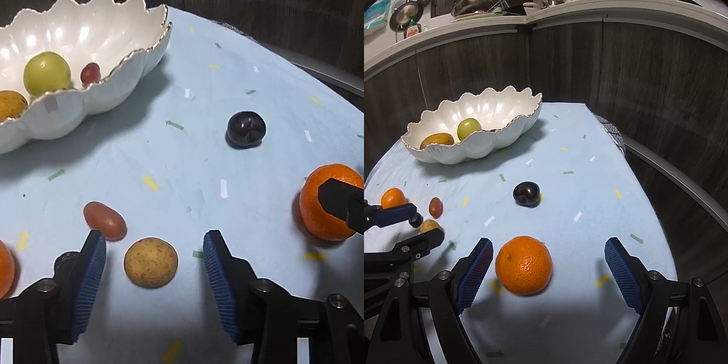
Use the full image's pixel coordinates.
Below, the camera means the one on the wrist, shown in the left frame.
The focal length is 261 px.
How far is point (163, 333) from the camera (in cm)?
11.3
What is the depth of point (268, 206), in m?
0.156
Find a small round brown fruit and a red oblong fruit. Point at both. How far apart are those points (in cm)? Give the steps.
Small round brown fruit: at (151, 262), depth ≈ 12.0 cm
Red oblong fruit: at (104, 221), depth ≈ 14.6 cm
Difference across the image ≈ 3.1 cm
Depth difference = 14.6 - 12.0 = 2.6 cm
Straight-line distance = √(difference across the image² + depth difference²) = √(3.1² + 2.6²) = 4.0 cm
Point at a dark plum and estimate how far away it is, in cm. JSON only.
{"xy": [246, 129], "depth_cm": 17.7}
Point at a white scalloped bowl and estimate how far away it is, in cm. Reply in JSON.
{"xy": [55, 133], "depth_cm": 17.4}
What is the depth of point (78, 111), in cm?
16.6
